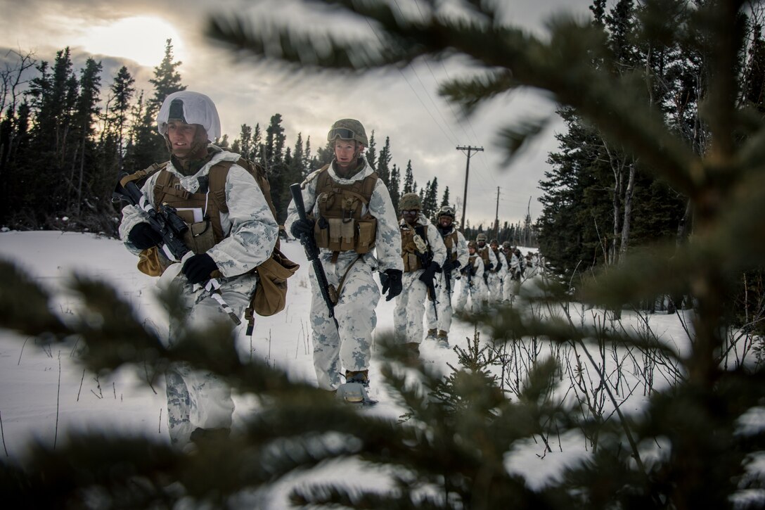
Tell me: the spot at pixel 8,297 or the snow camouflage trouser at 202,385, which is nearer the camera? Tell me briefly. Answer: Closer: the spot at pixel 8,297
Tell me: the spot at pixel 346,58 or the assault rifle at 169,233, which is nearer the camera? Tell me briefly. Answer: Closer: the spot at pixel 346,58
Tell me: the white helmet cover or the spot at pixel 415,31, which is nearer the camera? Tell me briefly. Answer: Closer: the spot at pixel 415,31
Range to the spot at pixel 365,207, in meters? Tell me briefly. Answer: 3.61 m or so.
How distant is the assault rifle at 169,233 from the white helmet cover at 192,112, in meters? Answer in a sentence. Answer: They're about 0.65 m apart.
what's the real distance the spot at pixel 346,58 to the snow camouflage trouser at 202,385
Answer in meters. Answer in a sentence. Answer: I get 1.89 m.
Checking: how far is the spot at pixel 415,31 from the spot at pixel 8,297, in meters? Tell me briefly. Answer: Roughly 0.80 m in a straight line.
